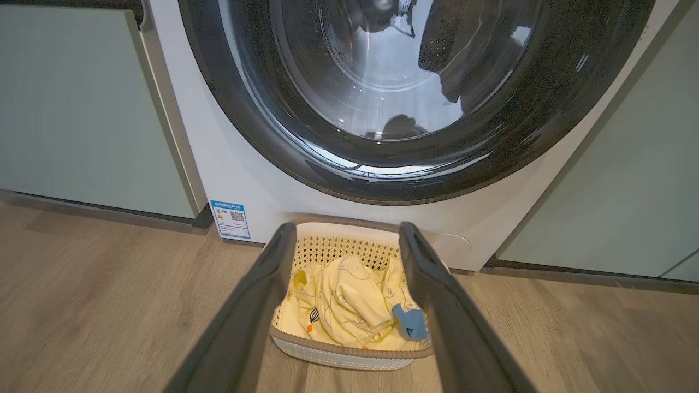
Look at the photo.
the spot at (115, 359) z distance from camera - 17.2in
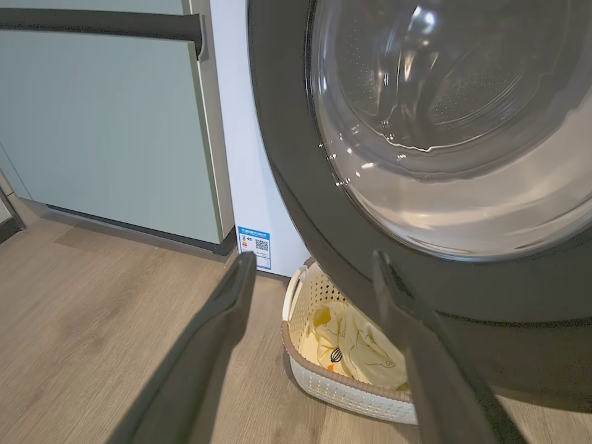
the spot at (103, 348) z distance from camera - 22.6in
